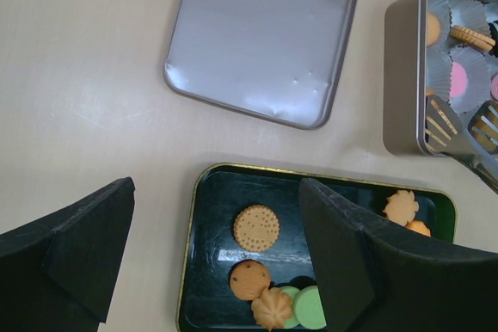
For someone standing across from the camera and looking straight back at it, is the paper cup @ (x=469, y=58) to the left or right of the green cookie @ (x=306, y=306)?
left
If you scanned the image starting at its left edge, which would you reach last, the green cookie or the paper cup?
the paper cup
